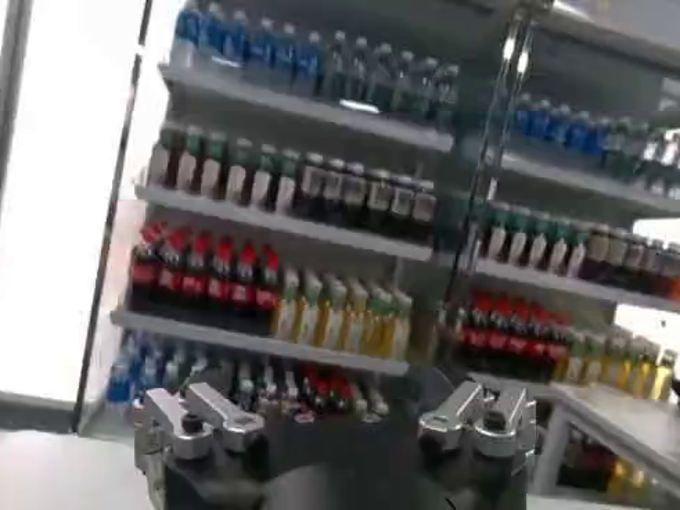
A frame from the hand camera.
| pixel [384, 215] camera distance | 4.7 feet |
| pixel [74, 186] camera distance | 5.7 feet |
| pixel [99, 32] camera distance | 5.6 feet |
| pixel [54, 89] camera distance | 5.5 feet |
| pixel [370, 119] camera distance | 4.5 feet |
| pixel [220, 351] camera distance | 4.9 feet |
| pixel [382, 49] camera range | 4.6 feet |
